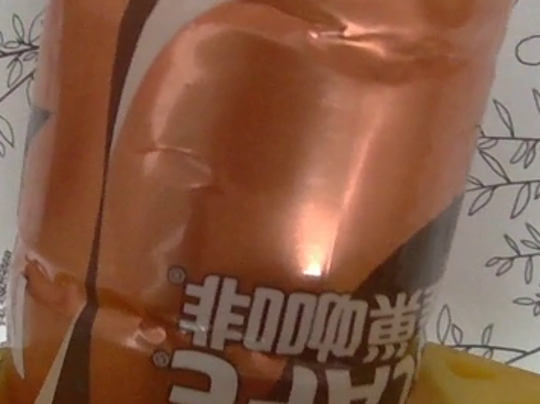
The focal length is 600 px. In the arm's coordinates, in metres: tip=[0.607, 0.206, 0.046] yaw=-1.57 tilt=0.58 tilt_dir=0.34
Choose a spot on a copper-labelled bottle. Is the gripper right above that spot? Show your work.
Copper-labelled bottle: at (289, 87)
Going straight down, the gripper lands at: (209, 374)
Error right in the picture ≈ 0.016 m
Error up in the picture ≈ 0.039 m
Picture right, in the arm's axes = (cos(yaw), sin(yaw)) = (cos(-1.57), sin(-1.57)) = (0.001, -1.000)
Picture up, in the arm's axes = (-sin(yaw), cos(yaw)) = (1.000, 0.001)
Move = error right × picture right + error up × picture up = 0.016 × (0.001, -1.000) + 0.039 × (1.000, 0.001) = (0.039, -0.016) m
Goal = tip + move = (0.607, 0.206) + (0.039, -0.016) = (0.646, 0.190) m
Distance to move = √(0.039² + (-0.016)²) = 0.042 m
Lined up (within 0.02 m)? 0.042 ≥ 0.02, so no
